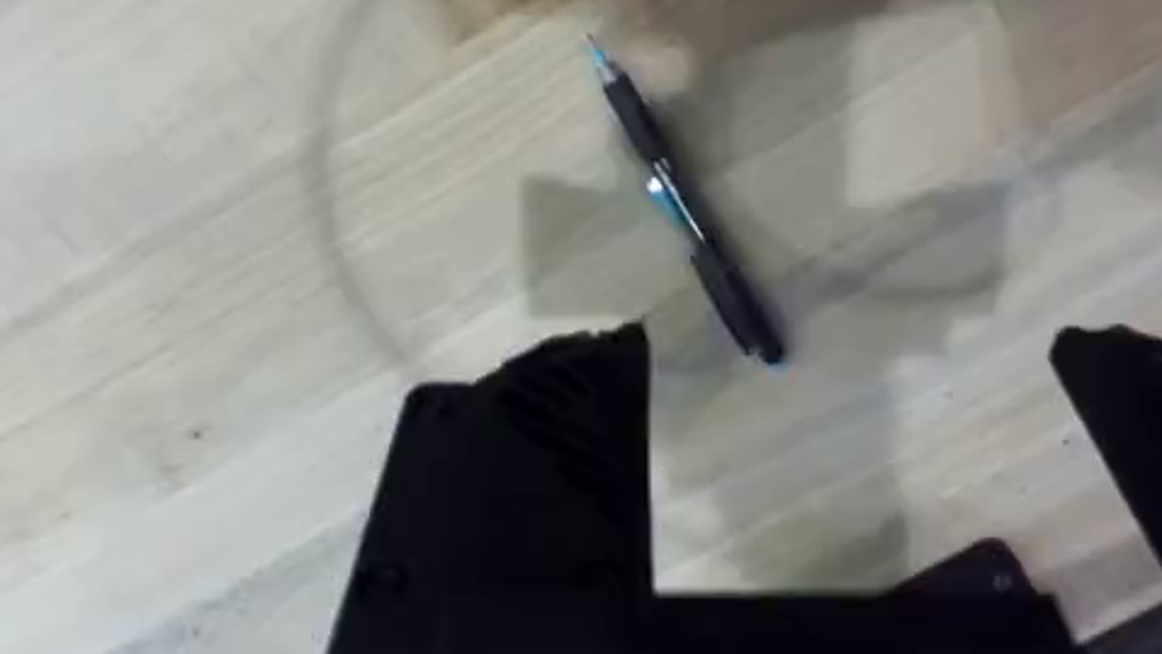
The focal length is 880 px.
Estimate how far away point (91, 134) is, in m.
0.331
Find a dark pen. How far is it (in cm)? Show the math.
Position in the image: (735, 297)
Edges: (589, 46), (773, 363)
Apparent size = sqrt((773 - 589)**2 + (363 - 46)**2) = 367 px
Real size ~ 14.4 cm
Distance from the camera = focal length * real size / apparent size = 880 * 14.4 / 367 = 34.5 cm
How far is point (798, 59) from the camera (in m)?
0.333
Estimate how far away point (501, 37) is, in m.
0.328
